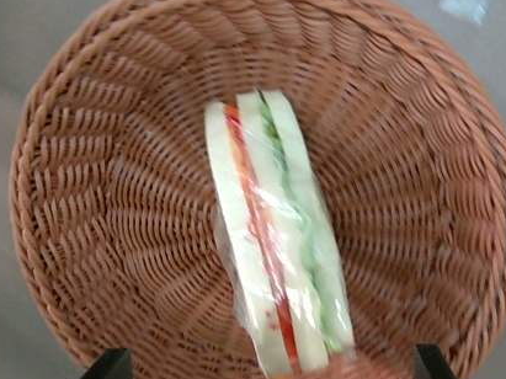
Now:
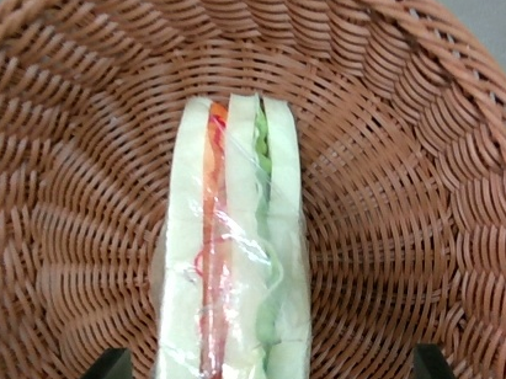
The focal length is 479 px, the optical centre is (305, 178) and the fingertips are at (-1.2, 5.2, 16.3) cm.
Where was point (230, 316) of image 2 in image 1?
[282, 258]
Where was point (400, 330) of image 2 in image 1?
[408, 239]
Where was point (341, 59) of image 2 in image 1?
[316, 45]
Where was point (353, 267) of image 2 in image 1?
[361, 201]
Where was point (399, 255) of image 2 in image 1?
[394, 184]
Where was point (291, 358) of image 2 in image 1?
[330, 275]
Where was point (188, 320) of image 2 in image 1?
[257, 267]
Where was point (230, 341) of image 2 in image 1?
[287, 274]
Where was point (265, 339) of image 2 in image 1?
[309, 267]
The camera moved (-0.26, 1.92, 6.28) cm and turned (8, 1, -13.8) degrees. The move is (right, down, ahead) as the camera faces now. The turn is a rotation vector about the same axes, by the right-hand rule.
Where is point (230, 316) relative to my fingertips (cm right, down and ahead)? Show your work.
Match in image 1: (282, 258)
Lens distortion: small
With the camera's turn undone = (282, 258) rotated by (-8, -1, 13.8) degrees = (246, 319)
Shift in x = 246 - 230 = 16 px
Pixels from centre = 246 - 305 = -59 px
Depth = (focal length * move right - pixels from centre * move ahead) / shift = (479 * (-0.26) - (-59) * 6.28) / 16 = (-124.54 - (-370.52)) / 16 = 245.98 / 16 = 15.4 cm
Right of the camera = (x - centre x) * depth / focal length = (230 - 305) * 15.4 / 479 = -2.4 cm
Down from the camera = (y - centre y) * depth / focal length = (316 - 178) * 15.4 / 479 = 4.4 cm
From the fingertips = (right, down, depth) - fingertips = (-2.4, 4.4, 15.4) - (-1.2, 5.2, 16.3) = (-1.2, -0.8, -0.9) cm
Between the fingers? yes
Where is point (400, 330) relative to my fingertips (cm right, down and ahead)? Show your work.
Match in image 1: (408, 239)
Lens distortion: small
With the camera's turn undone = (408, 239) rotated by (-8, -1, 13.8) degrees = (376, 330)
Shift in x = 376 - 400 = -24 px
Pixels from centre = 376 - 305 = 71 px
Depth = (focal length * move right - pixels from centre * move ahead) / shift = (479 * (-0.26) - 71 * 6.28) / (-24) = (-124.54 - 445.88) / (-24) = -570.42 / (-24) = 23.8 cm
Right of the camera = (x - centre x) * depth / focal length = (400 - 305) * 23.8 / 479 = 4.7 cm
Down from the camera = (y - centre y) * depth / focal length = (330 - 178) * 23.8 / 479 = 7.6 cm
From the fingertips = (right, down, depth) - fingertips = (4.7, 7.6, 23.8) - (-1.2, 5.2, 16.3) = (5.9, 2.4, 7.5) cm
Between the fingers? no
